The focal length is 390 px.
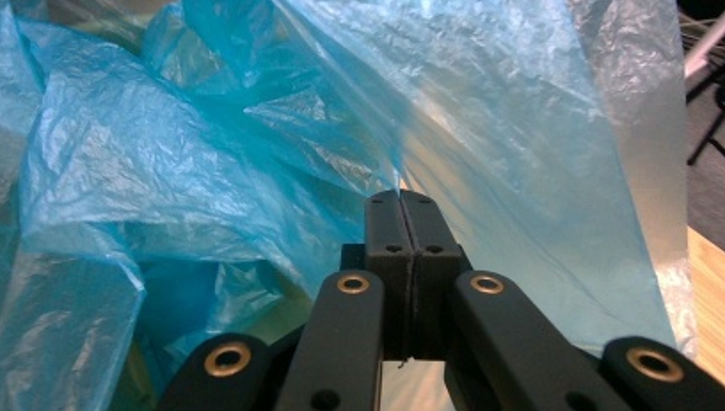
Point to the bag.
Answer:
(480, 137)

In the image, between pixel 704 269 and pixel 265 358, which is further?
pixel 704 269

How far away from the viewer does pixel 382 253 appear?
0.262 feet

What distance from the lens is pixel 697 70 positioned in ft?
4.903

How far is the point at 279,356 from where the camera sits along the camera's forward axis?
0.205 ft

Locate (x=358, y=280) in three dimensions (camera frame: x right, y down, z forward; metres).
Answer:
(-0.001, 0.014, 0.075)

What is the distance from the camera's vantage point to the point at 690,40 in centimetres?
156.7

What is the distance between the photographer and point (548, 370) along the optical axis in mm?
52

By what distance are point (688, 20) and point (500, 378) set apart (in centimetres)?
220.3

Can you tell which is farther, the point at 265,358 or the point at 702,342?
the point at 702,342

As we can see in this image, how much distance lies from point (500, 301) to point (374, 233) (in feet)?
0.105

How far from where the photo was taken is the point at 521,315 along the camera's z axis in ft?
0.210

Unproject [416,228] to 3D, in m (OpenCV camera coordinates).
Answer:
(0.013, 0.005, 0.092)

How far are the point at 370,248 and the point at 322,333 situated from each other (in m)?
0.026

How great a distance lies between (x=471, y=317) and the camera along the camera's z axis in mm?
65

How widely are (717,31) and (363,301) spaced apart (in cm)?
184.1

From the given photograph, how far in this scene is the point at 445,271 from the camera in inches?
3.15

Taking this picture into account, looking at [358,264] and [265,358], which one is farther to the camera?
[358,264]
